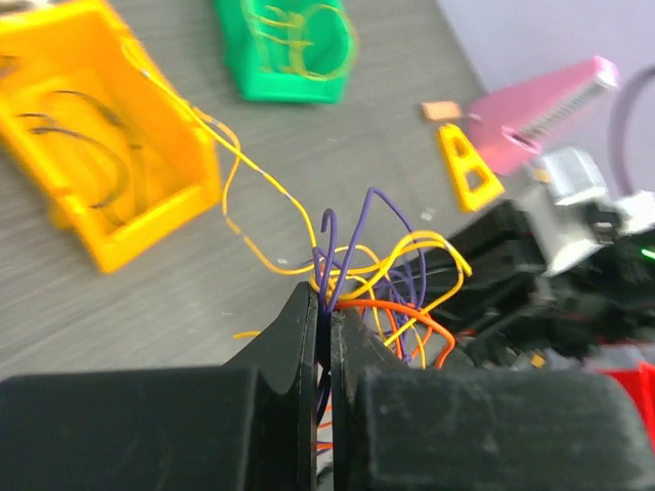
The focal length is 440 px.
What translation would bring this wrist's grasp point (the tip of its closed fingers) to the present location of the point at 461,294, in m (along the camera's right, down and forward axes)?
(0.098, 0.016, 0.169)

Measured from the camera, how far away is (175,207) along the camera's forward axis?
36.9 cm

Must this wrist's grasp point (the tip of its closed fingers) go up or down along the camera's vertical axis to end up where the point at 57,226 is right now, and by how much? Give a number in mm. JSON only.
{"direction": "up", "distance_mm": 34}

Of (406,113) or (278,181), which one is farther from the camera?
(406,113)

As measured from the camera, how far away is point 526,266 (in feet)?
0.926

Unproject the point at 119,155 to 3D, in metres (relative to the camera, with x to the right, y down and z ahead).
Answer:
(-0.186, -0.080, 0.397)

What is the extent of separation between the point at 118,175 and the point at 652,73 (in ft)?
2.368

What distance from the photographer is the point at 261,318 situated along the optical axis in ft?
1.408

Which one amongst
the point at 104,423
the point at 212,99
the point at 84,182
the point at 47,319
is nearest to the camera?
the point at 104,423

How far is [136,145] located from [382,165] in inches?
11.76

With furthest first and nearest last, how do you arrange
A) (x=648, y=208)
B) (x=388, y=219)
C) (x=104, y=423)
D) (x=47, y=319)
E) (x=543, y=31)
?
(x=543, y=31)
(x=388, y=219)
(x=47, y=319)
(x=648, y=208)
(x=104, y=423)

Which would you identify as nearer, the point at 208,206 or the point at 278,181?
the point at 208,206

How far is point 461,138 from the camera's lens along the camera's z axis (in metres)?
0.659

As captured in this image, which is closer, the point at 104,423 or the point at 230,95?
the point at 104,423

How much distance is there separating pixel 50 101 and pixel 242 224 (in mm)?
194

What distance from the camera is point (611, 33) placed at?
2.103ft

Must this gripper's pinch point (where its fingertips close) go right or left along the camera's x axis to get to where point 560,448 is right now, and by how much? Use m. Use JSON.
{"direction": "right", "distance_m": 0.017}

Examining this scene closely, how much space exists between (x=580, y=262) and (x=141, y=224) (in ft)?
1.095

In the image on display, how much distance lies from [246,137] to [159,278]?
180mm

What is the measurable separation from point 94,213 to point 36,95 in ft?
0.364

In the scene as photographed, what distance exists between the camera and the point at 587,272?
1.037 ft

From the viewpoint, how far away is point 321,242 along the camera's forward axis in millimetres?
491

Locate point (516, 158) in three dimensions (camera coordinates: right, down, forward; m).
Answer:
(0.290, -0.135, 0.673)

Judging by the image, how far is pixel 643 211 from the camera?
10.20 inches

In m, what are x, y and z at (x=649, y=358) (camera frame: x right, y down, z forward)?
(0.627, 0.220, 0.842)

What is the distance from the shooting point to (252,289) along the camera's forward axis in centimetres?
43.2

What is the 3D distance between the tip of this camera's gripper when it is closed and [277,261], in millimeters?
310
